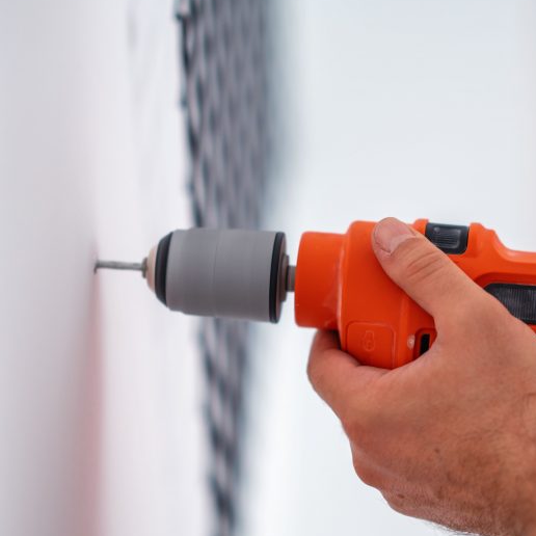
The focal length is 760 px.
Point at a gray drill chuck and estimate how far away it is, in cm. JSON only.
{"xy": [221, 273], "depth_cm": 36.5}
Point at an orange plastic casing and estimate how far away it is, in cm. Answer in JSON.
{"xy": [408, 331], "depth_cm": 35.3}
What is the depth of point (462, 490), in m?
0.315
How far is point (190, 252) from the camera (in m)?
0.366
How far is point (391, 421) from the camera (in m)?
0.328
